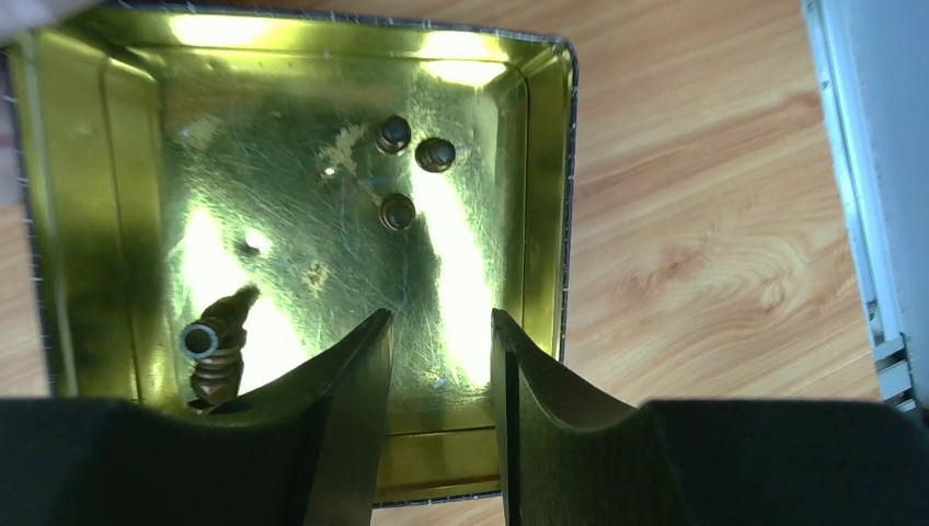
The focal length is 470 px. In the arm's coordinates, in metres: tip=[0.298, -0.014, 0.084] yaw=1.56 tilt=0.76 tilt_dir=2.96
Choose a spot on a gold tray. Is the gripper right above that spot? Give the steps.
Gold tray: at (548, 219)
Where the gripper would land: (424, 285)
Gap right in the image: about 0.048 m
Gap up in the image: about 0.031 m
Image right, in the arm's axes = (cos(yaw), sin(yaw)) = (cos(1.56), sin(1.56)) = (0.011, 1.000)
Image up, in the arm's axes = (-sin(yaw), cos(yaw)) = (-1.000, 0.011)
Move = gap right * image right + gap up * image up = 0.048 * (0.011, 1.000) + 0.031 * (-1.000, 0.011) = (-0.030, 0.048) m
Goal = tip + move = (0.298, -0.014) + (-0.030, 0.048) = (0.268, 0.034) m
Length of the move = sqrt((-0.030)^2 + 0.048^2) = 0.057 m
Lined up (within 0.02 m)? 0.057 >= 0.02, so no
